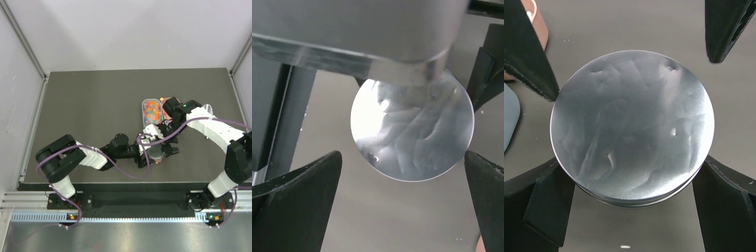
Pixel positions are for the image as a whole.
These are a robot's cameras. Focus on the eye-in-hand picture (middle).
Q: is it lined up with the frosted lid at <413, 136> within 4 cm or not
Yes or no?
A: Yes
